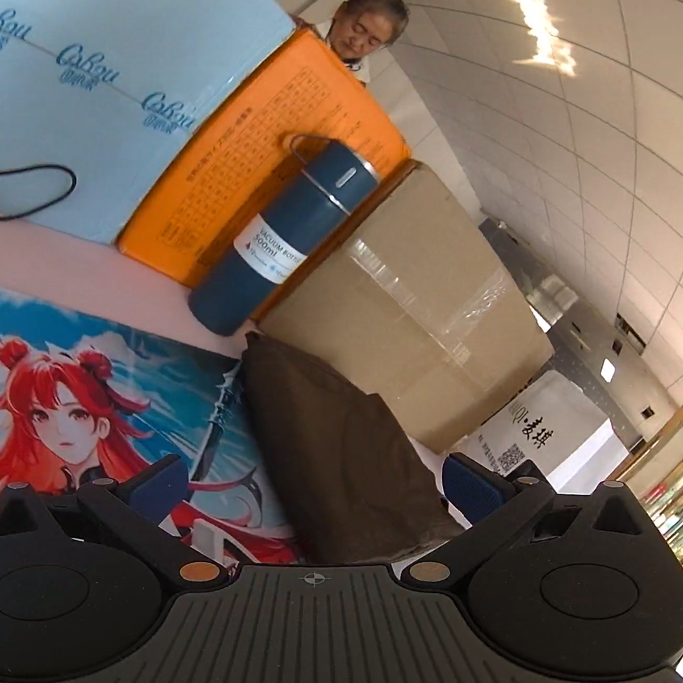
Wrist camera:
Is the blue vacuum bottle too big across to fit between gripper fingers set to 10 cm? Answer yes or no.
no
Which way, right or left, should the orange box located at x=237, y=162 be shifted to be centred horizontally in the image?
right
